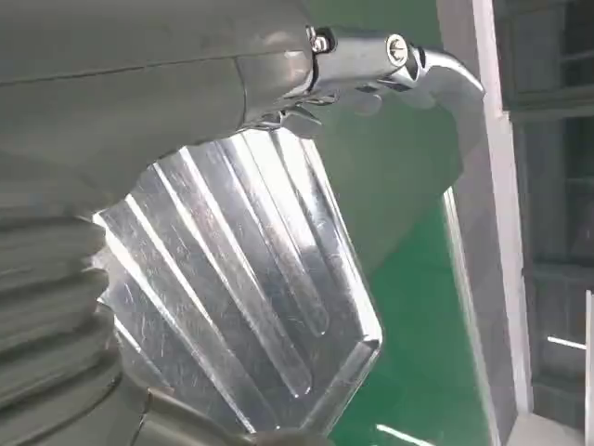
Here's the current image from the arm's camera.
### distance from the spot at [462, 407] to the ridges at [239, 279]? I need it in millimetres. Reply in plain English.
It comes to 959 millimeters.

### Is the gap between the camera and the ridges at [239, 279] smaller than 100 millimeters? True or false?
false

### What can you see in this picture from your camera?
A shiny metal plate with raised ridges sits behind grey gripper parts and a jointed metallic finger, with a green surface and a pale border beyond.

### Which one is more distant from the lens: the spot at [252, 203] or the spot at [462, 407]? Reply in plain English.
It's the spot at [462, 407].

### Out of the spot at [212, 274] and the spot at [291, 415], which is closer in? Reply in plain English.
The spot at [212, 274], I think.

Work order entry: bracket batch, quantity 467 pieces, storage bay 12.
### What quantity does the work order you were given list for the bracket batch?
467 pieces

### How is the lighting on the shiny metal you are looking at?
Bright, with strong glare and reflections

